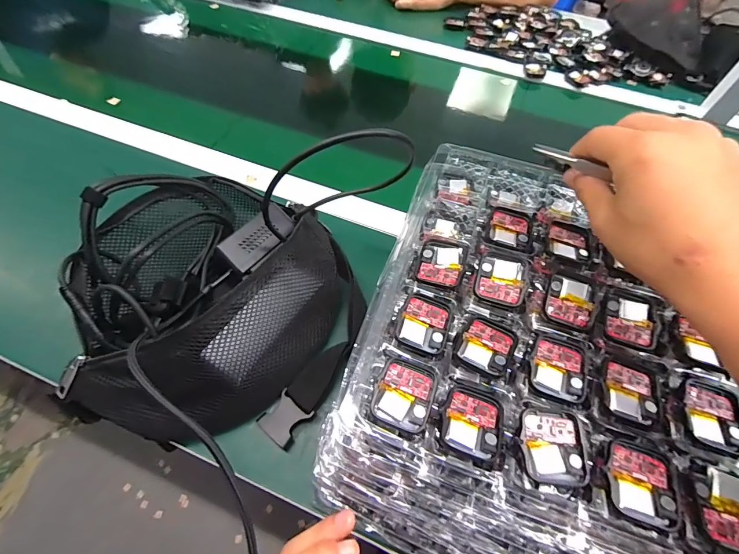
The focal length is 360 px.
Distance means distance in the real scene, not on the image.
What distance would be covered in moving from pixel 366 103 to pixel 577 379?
1.117m

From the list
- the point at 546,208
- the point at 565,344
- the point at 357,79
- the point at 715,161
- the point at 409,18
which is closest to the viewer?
the point at 715,161

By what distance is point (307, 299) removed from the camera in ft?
1.125

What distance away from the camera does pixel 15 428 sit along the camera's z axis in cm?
94.0

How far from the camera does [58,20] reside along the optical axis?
5.003 feet

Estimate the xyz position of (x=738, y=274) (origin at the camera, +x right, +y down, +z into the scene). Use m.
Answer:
(0.184, -0.001, 0.180)

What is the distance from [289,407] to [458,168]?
0.935ft

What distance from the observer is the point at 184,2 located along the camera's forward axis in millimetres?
818

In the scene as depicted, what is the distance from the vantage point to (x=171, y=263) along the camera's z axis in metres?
0.388

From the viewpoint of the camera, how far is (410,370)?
243 millimetres

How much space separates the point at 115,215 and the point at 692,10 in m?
0.981

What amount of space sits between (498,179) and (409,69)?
2.936ft

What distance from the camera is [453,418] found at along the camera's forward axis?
233 mm

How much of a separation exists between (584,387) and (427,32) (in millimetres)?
780

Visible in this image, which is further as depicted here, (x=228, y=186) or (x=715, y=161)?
(x=228, y=186)

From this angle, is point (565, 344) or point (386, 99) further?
point (386, 99)

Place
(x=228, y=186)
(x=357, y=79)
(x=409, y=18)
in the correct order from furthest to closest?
(x=357, y=79)
(x=409, y=18)
(x=228, y=186)

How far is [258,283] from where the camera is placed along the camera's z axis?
29.6cm

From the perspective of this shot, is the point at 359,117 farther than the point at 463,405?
Yes

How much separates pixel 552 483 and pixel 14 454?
4.109 feet

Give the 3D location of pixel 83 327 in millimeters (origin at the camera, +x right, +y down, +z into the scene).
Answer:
(-243, 43, 306)

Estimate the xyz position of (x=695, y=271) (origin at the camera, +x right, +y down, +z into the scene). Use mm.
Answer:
(174, -3, 192)

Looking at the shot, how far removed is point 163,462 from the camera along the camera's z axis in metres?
0.908
